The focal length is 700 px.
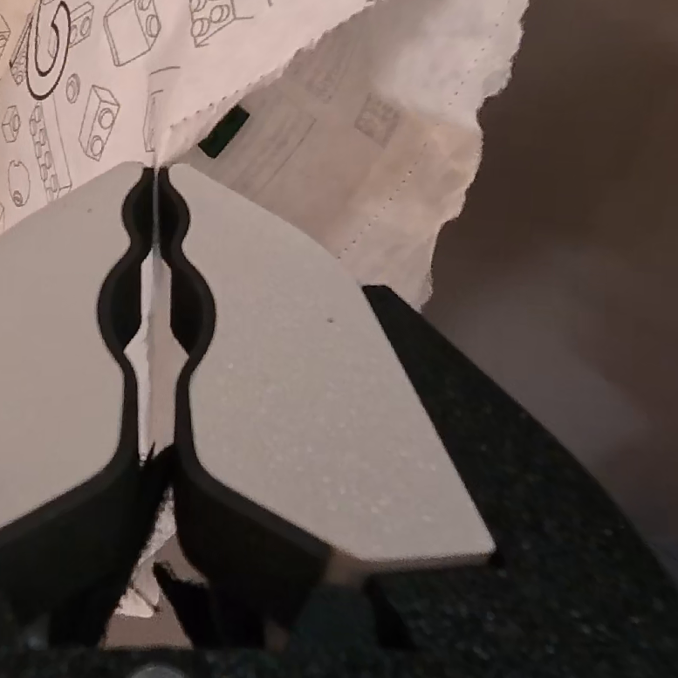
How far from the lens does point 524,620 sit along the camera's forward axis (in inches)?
2.74

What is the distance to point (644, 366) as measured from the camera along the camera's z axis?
11.80 inches

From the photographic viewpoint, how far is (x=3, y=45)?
20.7 cm

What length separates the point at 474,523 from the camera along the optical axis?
0.249 ft

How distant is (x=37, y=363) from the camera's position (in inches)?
3.07

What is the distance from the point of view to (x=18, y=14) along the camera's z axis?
20.3cm

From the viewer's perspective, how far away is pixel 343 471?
0.08m

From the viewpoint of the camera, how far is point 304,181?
0.15 metres

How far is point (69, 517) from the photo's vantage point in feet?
0.22
